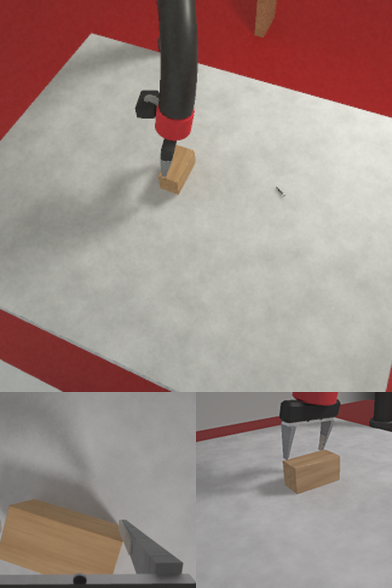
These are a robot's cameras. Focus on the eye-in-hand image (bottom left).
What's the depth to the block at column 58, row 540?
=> ~127 mm.
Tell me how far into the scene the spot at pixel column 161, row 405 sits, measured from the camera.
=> ~165 mm.
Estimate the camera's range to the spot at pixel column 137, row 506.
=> ~171 mm.
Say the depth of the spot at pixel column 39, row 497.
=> ~176 mm.
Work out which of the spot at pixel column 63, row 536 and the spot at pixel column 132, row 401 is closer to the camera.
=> The spot at pixel column 63, row 536.
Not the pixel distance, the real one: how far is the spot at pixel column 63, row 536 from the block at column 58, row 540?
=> ~5 mm.
